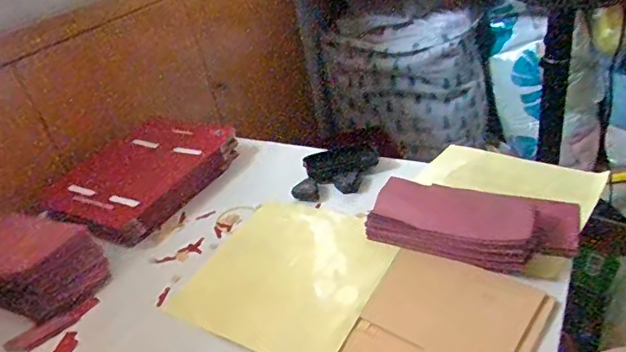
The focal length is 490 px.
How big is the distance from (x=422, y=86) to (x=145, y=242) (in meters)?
1.027

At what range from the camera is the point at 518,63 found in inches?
54.83

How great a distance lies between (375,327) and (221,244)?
24.8 centimetres

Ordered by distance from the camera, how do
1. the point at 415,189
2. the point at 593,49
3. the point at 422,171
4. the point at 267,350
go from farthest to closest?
the point at 593,49 > the point at 422,171 > the point at 415,189 > the point at 267,350

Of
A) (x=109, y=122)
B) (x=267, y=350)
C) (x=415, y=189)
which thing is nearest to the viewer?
(x=267, y=350)

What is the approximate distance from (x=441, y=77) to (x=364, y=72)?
0.736 ft

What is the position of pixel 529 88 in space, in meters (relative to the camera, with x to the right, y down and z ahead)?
(0.628, -0.254, 1.410)

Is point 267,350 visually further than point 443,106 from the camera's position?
No

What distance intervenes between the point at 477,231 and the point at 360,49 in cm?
98.6

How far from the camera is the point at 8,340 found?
53.9 centimetres

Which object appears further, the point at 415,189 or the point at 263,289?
the point at 415,189

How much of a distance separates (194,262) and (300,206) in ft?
0.532

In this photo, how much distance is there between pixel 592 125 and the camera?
144.8cm

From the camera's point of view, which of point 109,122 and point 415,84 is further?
point 415,84

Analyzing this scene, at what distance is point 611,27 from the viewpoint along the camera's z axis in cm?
124.6

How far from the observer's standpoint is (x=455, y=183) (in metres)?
0.716

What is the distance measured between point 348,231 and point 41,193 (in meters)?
0.475

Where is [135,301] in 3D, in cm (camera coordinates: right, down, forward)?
(-20.6, 14.7, 56.7)

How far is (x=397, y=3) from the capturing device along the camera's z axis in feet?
4.481

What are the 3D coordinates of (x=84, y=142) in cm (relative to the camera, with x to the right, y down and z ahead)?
(-37.6, -5.5, 79.8)

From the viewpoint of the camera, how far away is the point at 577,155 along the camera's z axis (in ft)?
4.822

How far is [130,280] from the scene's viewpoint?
0.600 metres

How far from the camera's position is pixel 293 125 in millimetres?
1570
